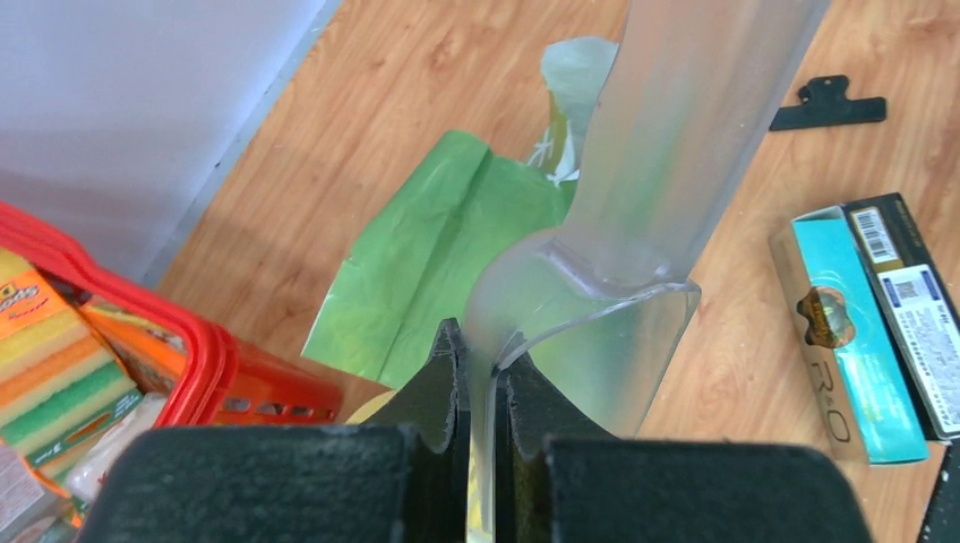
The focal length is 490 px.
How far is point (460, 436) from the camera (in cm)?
7.0
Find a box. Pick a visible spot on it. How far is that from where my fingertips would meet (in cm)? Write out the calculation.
Where the fingertips would meet: pixel (484, 333), depth ≈ 14.9 cm
Box: pixel (874, 432), depth ≈ 34.3 cm
Ahead = object depth - fingertip depth = 34.3 - 14.9 = 19.4 cm
Right of the fingertips ≈ 27.5 cm
Down from the fingertips ≈ 9.4 cm
Distance = sqrt(ahead^2 + right^2 + down^2) = sqrt(19.4^2 + 27.5^2 + 9.4^2) = 34.9 cm
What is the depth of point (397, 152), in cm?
51.3
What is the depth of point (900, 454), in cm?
33.8
